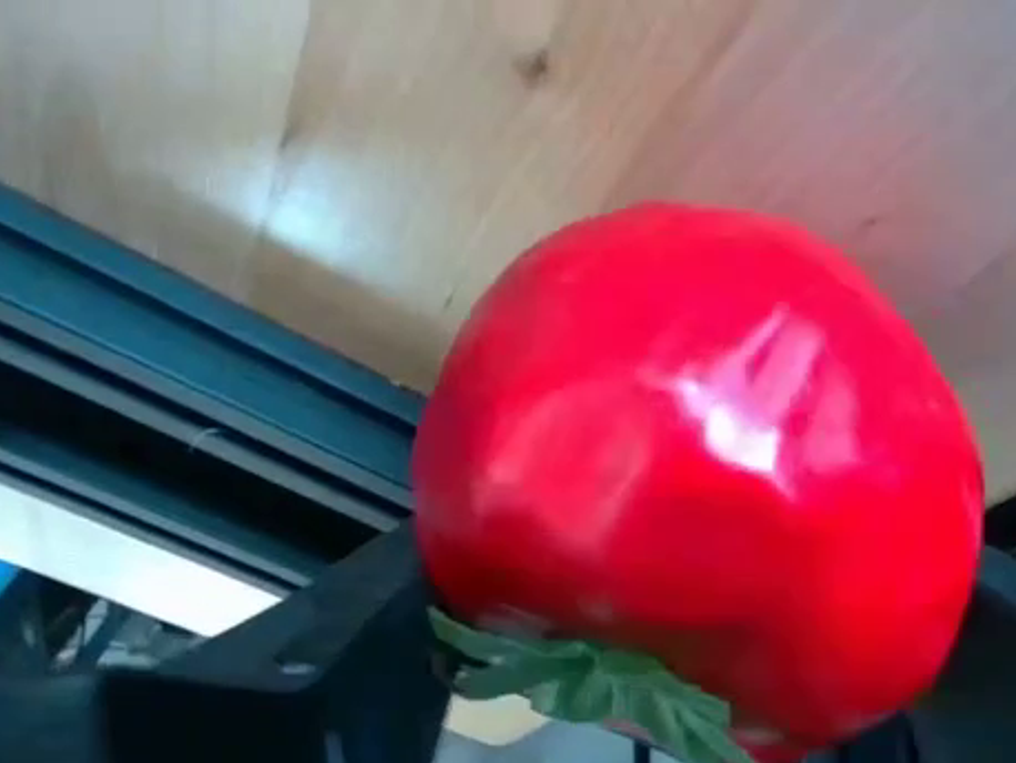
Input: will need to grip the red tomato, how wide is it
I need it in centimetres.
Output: 5.9 cm
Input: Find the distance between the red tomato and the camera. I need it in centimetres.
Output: 6.6 cm
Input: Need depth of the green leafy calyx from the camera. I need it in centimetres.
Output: 7.2 cm
